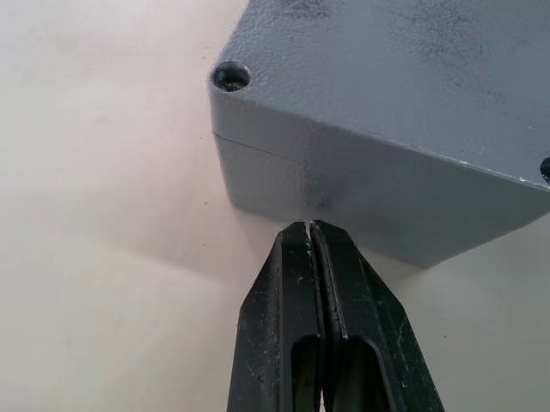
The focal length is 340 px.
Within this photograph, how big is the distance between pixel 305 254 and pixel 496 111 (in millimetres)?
48

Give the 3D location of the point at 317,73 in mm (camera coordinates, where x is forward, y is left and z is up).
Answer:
(65, -8, 26)

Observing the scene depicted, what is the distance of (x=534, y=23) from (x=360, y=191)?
5.8 centimetres

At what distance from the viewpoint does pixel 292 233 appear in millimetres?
89

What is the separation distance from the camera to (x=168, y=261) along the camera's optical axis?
10.2 cm

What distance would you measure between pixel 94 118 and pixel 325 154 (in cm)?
9.1

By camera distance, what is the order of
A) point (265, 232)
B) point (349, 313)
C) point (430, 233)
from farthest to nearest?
point (265, 232), point (430, 233), point (349, 313)

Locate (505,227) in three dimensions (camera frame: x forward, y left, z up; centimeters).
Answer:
(7.3, -5.1, -0.5)

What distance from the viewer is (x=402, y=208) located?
76 millimetres

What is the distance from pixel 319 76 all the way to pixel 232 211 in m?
0.06

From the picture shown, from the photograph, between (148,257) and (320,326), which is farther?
(148,257)

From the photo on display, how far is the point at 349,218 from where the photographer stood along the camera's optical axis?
8.8 centimetres

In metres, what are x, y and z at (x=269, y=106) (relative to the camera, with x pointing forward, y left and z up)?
(0.061, 0.001, 0.018)

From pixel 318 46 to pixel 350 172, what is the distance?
26 mm

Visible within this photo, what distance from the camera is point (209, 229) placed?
107 millimetres

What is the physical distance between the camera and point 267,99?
61mm

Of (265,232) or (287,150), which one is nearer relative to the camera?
(287,150)

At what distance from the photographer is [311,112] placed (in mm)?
61

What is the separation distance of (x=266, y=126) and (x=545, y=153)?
5.2 centimetres

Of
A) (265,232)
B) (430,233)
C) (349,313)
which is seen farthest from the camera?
(265,232)

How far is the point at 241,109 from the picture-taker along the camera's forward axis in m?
0.06

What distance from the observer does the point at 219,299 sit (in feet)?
0.33

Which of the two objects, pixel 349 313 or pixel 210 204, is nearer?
pixel 349 313
